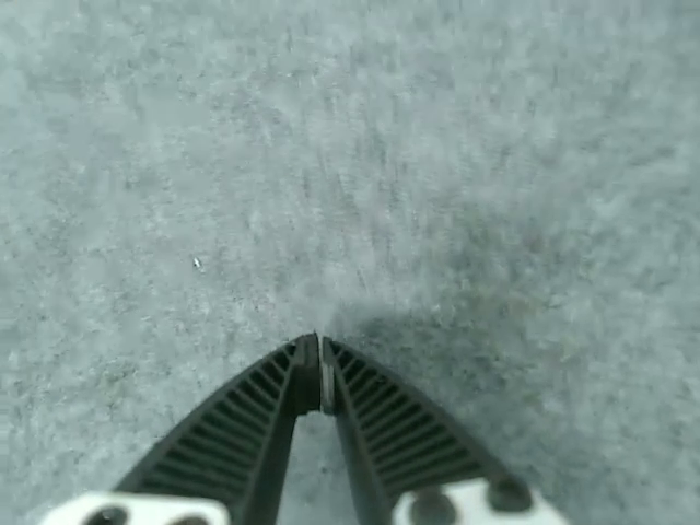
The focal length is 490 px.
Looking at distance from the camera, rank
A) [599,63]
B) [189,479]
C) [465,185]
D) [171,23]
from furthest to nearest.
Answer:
[171,23] > [599,63] > [465,185] > [189,479]

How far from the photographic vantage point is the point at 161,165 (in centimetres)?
20.6

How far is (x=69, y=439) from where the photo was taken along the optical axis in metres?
0.162

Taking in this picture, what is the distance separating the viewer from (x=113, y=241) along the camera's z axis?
0.192 m

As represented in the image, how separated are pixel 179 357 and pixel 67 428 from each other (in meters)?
0.041

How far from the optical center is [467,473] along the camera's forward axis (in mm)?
83

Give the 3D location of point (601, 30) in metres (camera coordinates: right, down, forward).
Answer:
(0.117, -0.108, 0.229)

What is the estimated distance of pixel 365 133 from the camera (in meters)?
0.209

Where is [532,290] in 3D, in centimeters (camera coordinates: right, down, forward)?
(6.5, 1.0, 17.6)

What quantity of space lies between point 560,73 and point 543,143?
0.133ft

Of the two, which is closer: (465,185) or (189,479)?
(189,479)

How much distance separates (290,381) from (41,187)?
156 mm

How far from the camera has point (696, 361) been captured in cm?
16.3

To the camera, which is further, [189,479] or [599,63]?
[599,63]

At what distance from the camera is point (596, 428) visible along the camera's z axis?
0.156 metres

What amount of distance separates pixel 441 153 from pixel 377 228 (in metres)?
0.044

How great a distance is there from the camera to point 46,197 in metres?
0.201

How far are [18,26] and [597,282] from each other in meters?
0.294

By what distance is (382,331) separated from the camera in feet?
0.565

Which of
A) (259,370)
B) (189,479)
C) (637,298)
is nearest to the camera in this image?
(189,479)

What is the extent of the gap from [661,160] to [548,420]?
0.117 meters

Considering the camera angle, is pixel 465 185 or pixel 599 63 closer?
pixel 465 185

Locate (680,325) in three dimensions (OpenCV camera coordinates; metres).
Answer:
(0.113, 0.021, 0.168)
